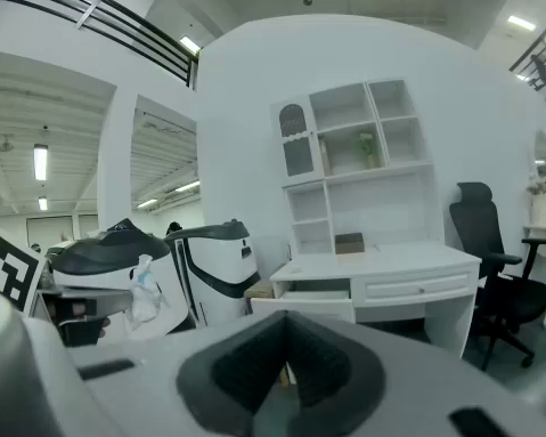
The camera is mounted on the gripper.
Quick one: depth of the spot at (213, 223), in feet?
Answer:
Approximately 5.6 feet
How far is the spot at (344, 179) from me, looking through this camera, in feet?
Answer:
Approximately 3.6 feet
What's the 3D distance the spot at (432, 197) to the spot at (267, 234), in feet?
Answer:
Approximately 4.2 feet
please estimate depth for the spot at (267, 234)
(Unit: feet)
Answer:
Approximately 4.8 feet
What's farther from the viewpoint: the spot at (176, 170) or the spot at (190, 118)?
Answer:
The spot at (176, 170)
